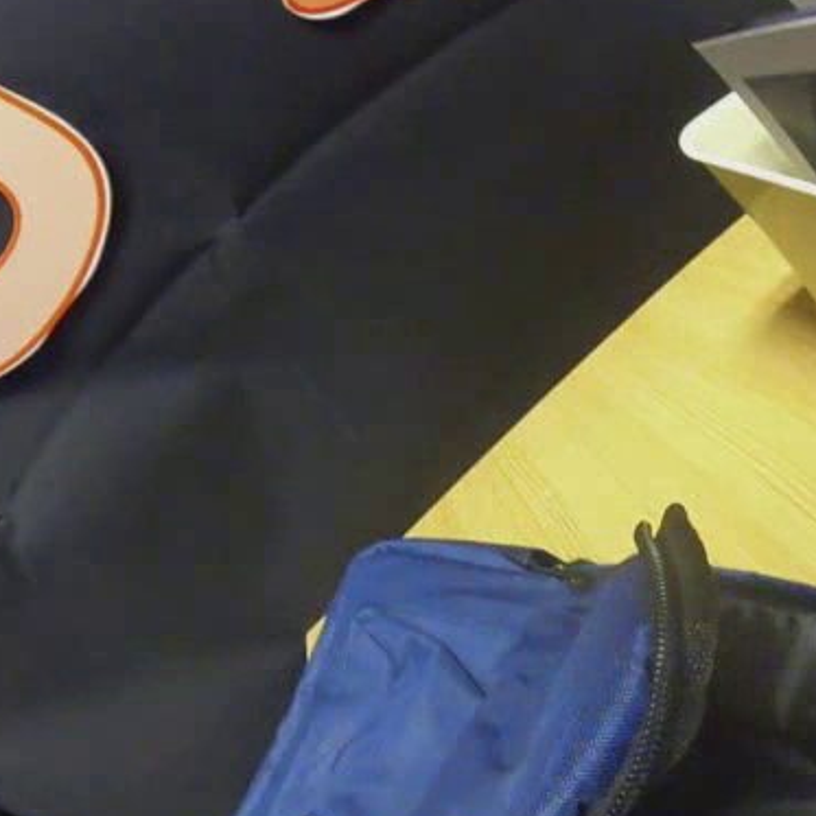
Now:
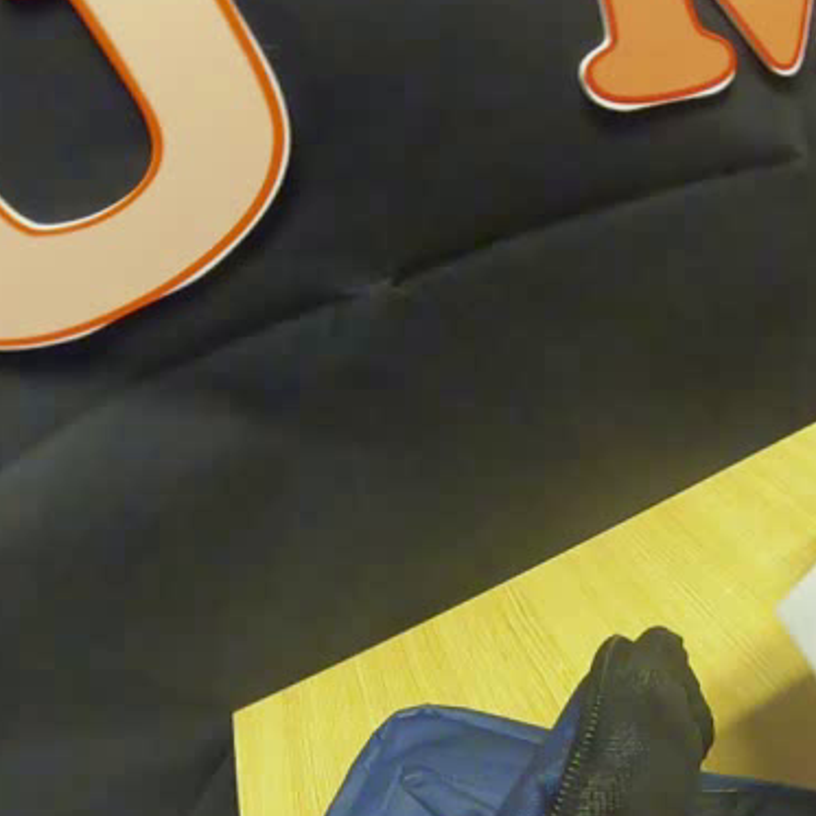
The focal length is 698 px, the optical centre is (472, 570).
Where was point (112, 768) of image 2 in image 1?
[211, 706]
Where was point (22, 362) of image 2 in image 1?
[6, 386]
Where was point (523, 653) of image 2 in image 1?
[523, 500]
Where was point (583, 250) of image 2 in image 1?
[387, 128]
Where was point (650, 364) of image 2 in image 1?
[521, 199]
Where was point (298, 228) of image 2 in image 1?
[142, 209]
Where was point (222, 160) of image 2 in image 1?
[60, 189]
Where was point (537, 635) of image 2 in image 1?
[527, 476]
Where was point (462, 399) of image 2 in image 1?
[357, 288]
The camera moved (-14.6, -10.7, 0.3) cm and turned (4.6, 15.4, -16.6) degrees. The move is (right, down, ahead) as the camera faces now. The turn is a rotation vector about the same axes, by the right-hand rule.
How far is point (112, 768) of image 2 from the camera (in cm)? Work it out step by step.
In image 1: (211, 706)
Lens distortion: too large to triangulate
Depth by eye: about 56.3 cm
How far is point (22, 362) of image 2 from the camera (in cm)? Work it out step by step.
In image 1: (6, 386)
Lens distortion: too large to triangulate
Depth by eye: about 36.6 cm
